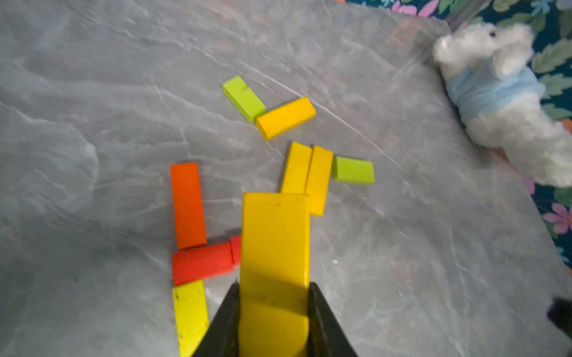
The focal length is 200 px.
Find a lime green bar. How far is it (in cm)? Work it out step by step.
Pixel: (251, 107)
Edges: (228, 80), (258, 115)
Size in the image = √((258 − 228)² + (115 − 80)²) = 46 px
Physical size ≈ 6.5 cm
Distance from the camera = focal length × physical size ÷ size in the image = 200 × 6.5 ÷ 46 = 28.3 cm
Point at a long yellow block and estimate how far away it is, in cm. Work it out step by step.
Pixel: (275, 264)
Edges: (240, 274), (308, 275)
Size in the image = √((308 − 240)² + (275 − 274)²) = 68 px
Physical size ≈ 2.8 cm
Distance from the camera = focal length × physical size ÷ size in the image = 200 × 2.8 ÷ 68 = 8.2 cm
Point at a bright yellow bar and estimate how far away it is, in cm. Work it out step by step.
Pixel: (191, 315)
Edges: (176, 320), (207, 316)
Size in the image = √((207 − 176)² + (320 − 316)²) = 31 px
Physical size ≈ 2.9 cm
Distance from the camera = focal length × physical size ÷ size in the image = 200 × 2.9 ÷ 31 = 18.7 cm
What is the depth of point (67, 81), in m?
0.244
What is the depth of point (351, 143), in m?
0.325
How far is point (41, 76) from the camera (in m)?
0.238
